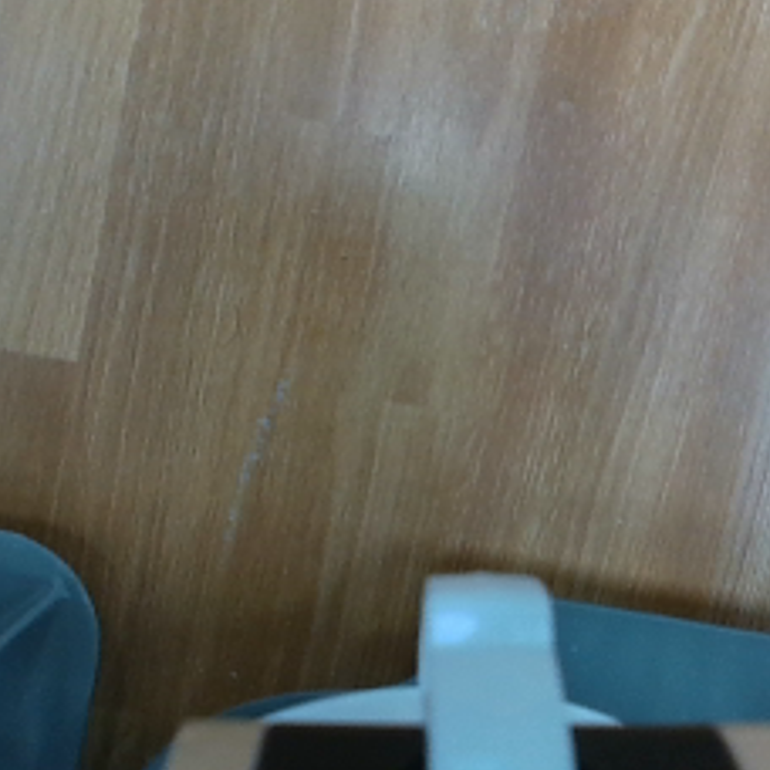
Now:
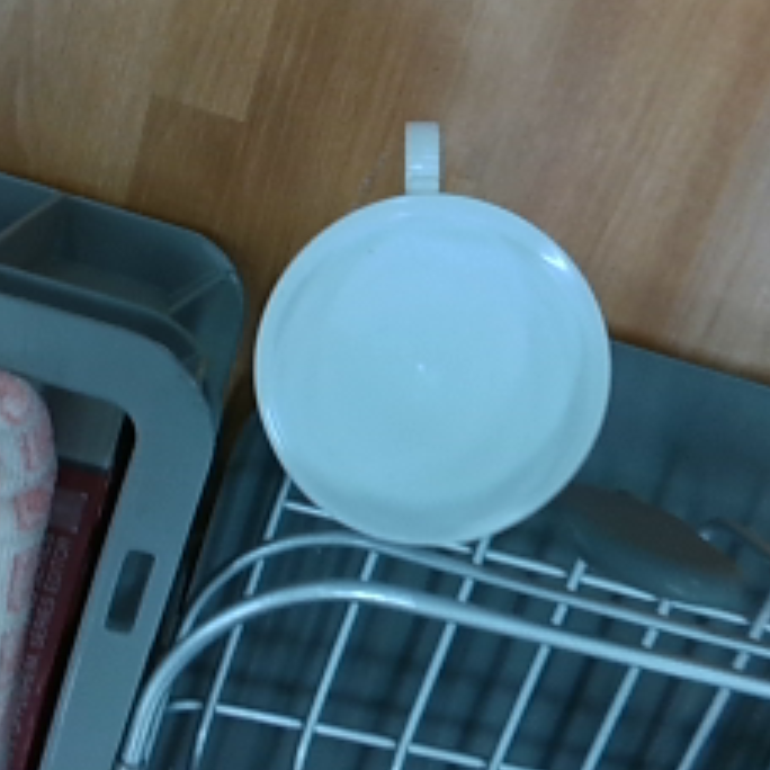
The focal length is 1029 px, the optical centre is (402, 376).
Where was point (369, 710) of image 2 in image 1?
out of view
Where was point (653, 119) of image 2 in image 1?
[652, 294]
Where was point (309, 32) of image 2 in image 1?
[158, 229]
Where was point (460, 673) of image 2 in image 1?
out of view
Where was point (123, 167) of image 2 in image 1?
out of view
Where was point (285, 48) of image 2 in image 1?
[127, 255]
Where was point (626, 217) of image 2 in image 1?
[635, 430]
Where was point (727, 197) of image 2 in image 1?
out of view
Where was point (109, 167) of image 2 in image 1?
out of view
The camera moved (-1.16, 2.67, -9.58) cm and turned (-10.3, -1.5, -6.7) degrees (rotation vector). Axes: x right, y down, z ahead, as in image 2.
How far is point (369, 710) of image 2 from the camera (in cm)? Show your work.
In image 1: out of view, so can't triangulate
Estimated depth ≈ 34.4 cm
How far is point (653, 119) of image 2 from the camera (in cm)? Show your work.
In image 1: (652, 294)
Lens distortion: small
With the camera's turn undone = (652, 294) rotated by (10.3, 1.5, 6.7) degrees = (708, 135)
Disparity in x = 708 - 653 = 55 px
Pixels from centre = 708 - 402 = 306 px
Depth = (focal length × move right - pixels from centre × move ahead) / disparity = (1029 × (-1.16) - 306 × (-9.58)) / 55 = (-1193.64 - (-2931.48)) / 55 = 1737.84 / 55 = 31.6 cm
